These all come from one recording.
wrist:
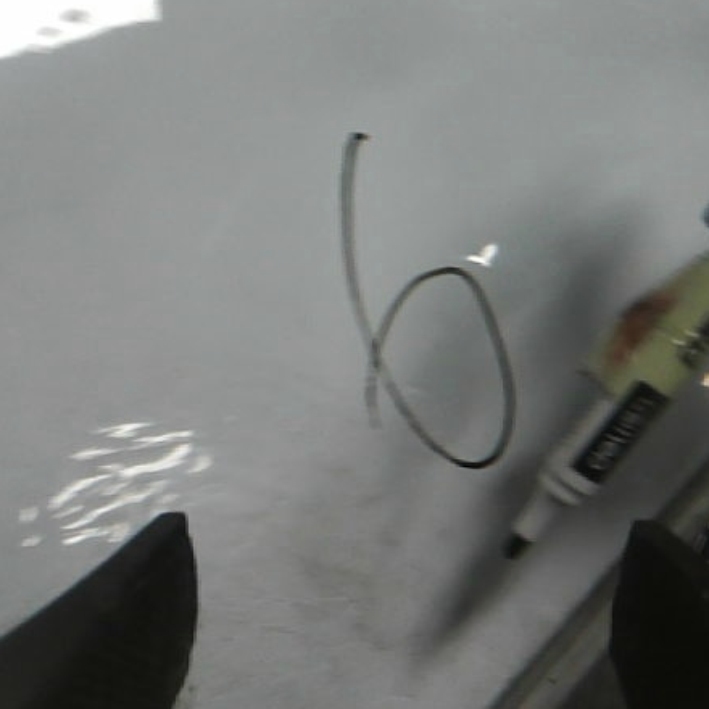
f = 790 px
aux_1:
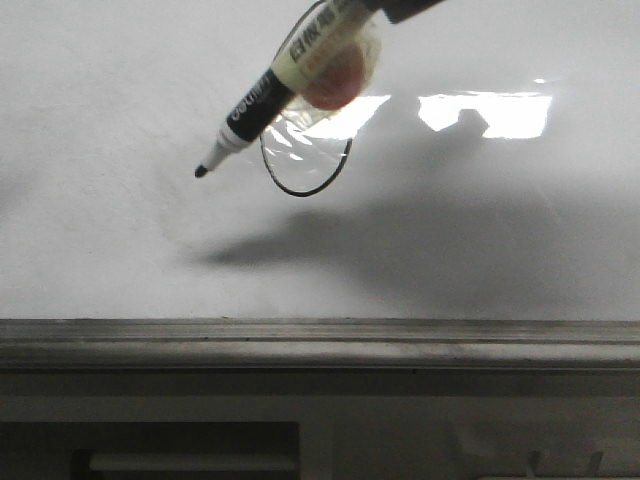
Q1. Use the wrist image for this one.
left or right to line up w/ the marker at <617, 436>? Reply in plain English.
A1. The answer is right.

